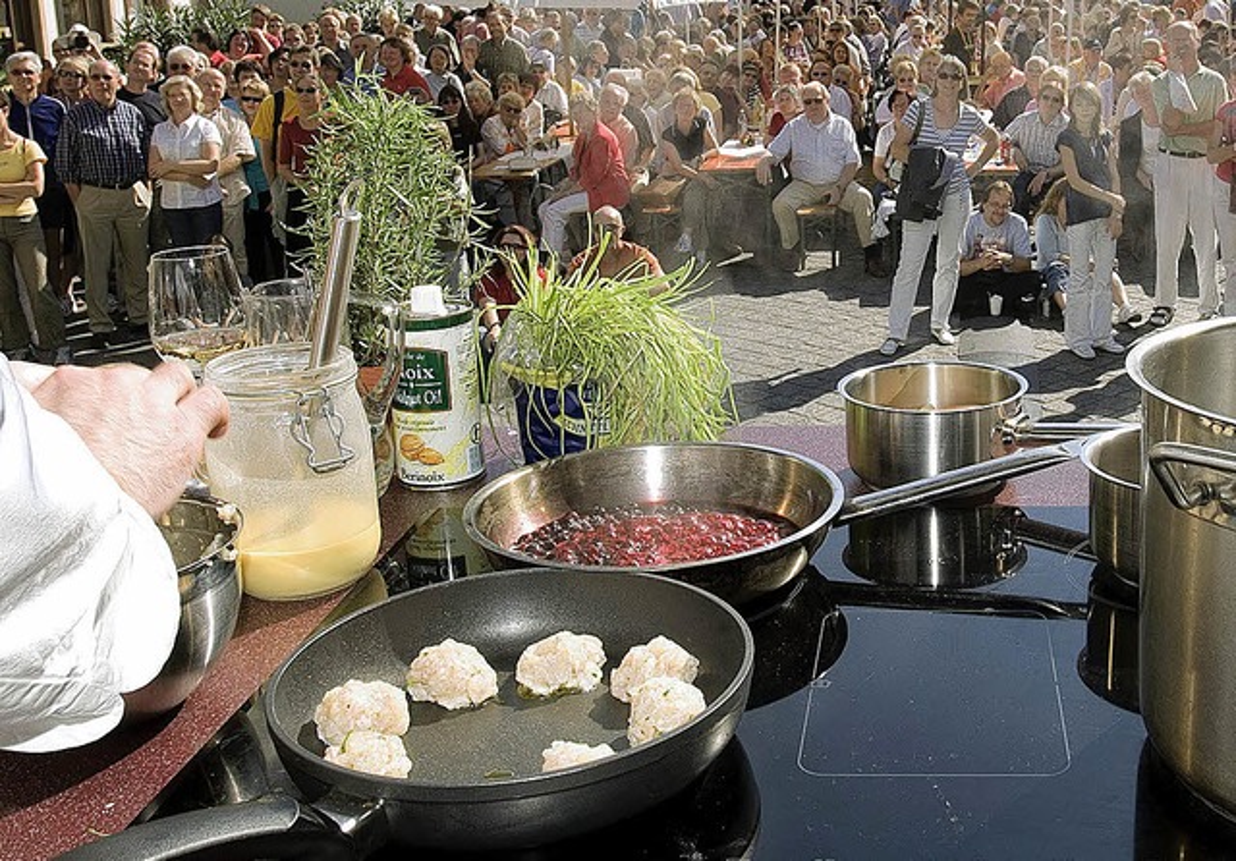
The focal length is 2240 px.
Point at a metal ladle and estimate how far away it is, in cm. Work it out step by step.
Position in the image: (337, 278)
Opposite edges: (315, 367), (356, 180)
Size in pixels = √((356 - 315)² + (367 - 180)²) = 191 px
True size ≈ 13.6 cm
Distance from the camera = focal length · true size / size in pixels = 2240 · 13.6 / 191 = 159.5 cm
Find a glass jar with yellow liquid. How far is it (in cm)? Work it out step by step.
Position in the image: (296, 470)
Opposite edges: (275, 346), (315, 595)
Size in pixels = √((315 - 275)² + (595 - 346)²) = 252 px
True size ≈ 18.4 cm
Distance from the camera = focal length · true size / size in pixels = 2240 · 18.4 / 252 = 163.6 cm
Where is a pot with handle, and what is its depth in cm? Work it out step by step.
Position in the image: (939, 419)
Opposite edges: (846, 423), (1115, 425)
Size in pixels = √((1115 - 846)² + (425 - 423)²) = 269 px
True size ≈ 21.7 cm
Distance from the camera = focal length · true size / size in pixels = 2240 · 21.7 / 269 = 180.7 cm
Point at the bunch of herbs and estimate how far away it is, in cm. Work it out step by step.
Position in the image: (618, 350)
Opposite edges: (516, 304), (736, 410)
Size in pixels = √((736 - 516)² + (410 - 304)²) = 244 px
True size ≈ 20.1 cm
Distance from the camera = focal length · true size / size in pixels = 2240 · 20.1 / 244 = 184.5 cm
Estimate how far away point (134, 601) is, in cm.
116.6
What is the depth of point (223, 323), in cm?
187.1
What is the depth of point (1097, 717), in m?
1.46
